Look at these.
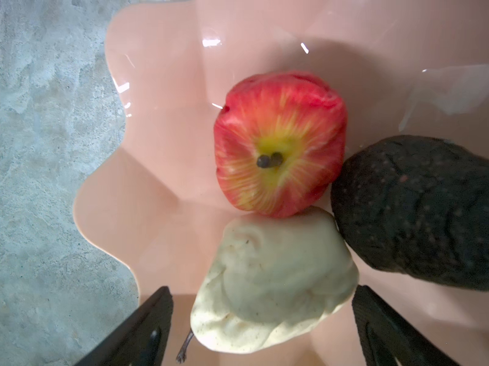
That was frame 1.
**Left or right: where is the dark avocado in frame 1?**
right

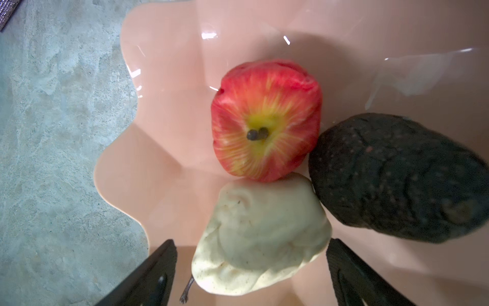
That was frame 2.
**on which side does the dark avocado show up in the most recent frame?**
right

